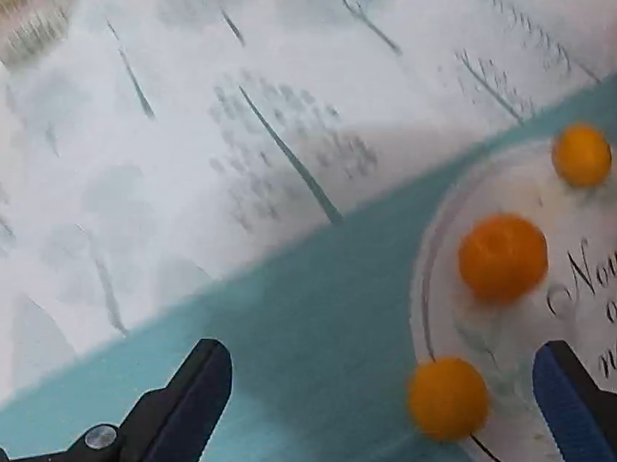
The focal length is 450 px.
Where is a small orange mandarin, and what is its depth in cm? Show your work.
Location: (503, 252)
Opposite edges: (466, 284), (539, 230)
Apparent size = sqrt((539 - 466)^2 + (284 - 230)^2) = 91 px
Actual size ≈ 4.0 cm
Depth = focal length * actual size / apparent size = 450 * 4.0 / 91 = 19.8 cm
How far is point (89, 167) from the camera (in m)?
0.245
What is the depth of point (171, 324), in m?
0.203
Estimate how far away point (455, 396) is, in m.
0.164
